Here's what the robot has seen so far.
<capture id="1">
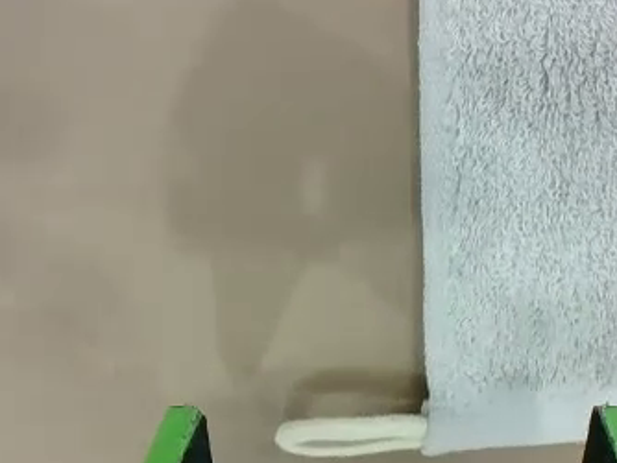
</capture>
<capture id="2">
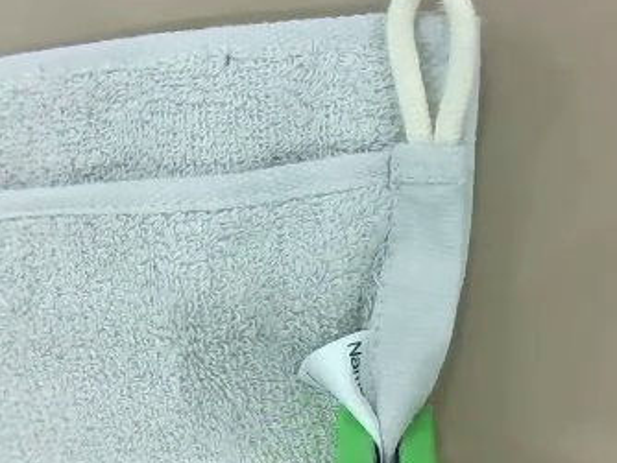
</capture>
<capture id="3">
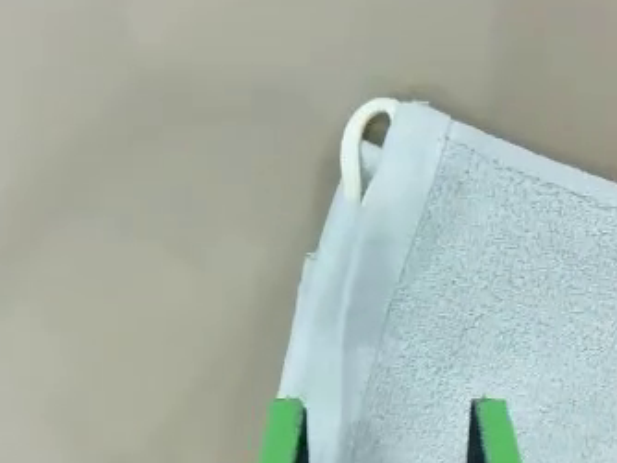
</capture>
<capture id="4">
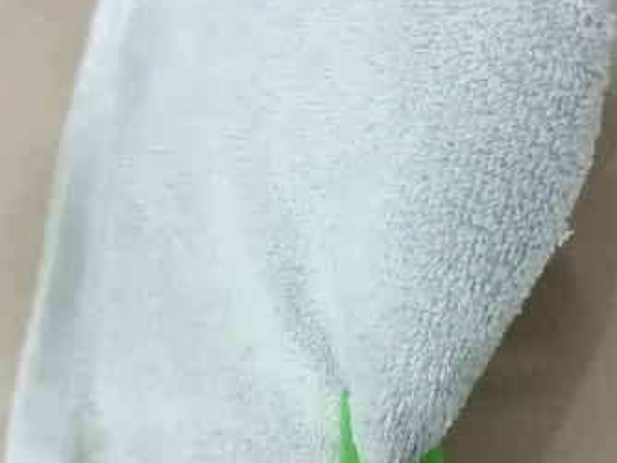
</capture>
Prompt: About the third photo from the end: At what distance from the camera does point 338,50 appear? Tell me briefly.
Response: Approximately 14.4 cm.

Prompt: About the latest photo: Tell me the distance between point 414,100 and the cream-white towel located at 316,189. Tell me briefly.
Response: Roughly 3.2 cm.

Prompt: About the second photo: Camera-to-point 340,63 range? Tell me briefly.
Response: That's 14.5 cm.

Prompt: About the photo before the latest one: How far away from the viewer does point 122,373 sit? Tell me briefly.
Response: It's 23.3 cm away.

